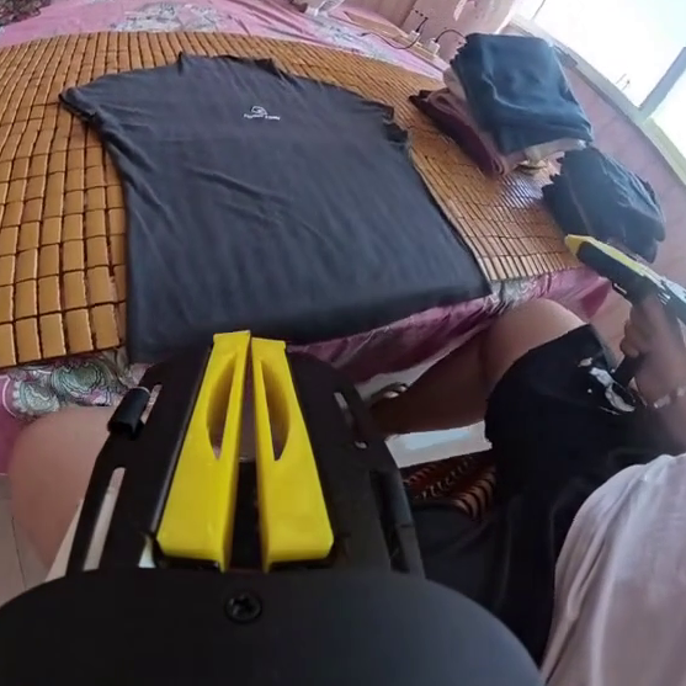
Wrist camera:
Q1. How much distance separates the camera from point (x=223, y=54)?
(a) 1175 mm (b) 2322 mm (c) 301 mm (d) 595 mm
A1. (d)

Q2. How much distance separates the camera from point (x=544, y=250)?
(a) 1877 mm (b) 730 mm (c) 455 mm (d) 1170 mm
A2. (b)

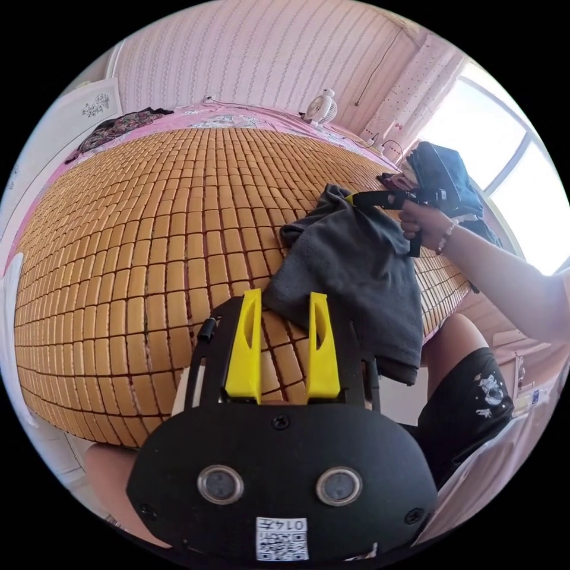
Q3. How much distance separates the camera from point (x=361, y=160)?
(a) 677 mm (b) 472 mm
A3. (a)

Q4. How much distance separates the camera from point (x=301, y=373)?
(a) 533 mm (b) 301 mm (c) 96 mm (d) 170 mm
A4. (d)

